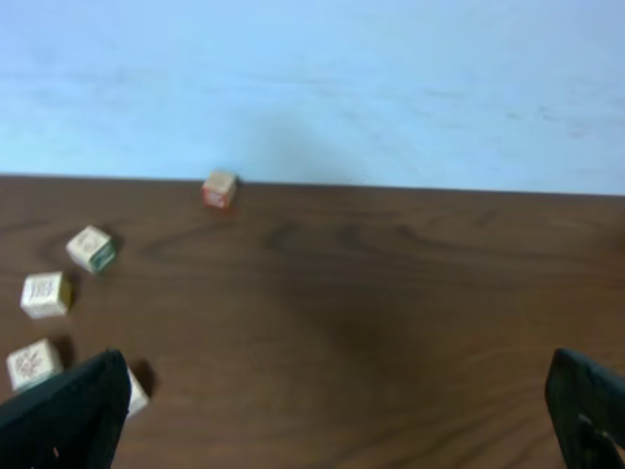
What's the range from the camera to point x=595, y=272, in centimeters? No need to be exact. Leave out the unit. 53
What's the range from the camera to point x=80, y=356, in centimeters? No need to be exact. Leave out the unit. 40
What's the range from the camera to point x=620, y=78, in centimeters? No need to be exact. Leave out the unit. 45
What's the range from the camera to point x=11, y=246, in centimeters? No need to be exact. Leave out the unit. 46
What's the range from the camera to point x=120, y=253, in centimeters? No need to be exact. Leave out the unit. 47
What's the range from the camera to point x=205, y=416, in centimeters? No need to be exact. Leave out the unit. 38
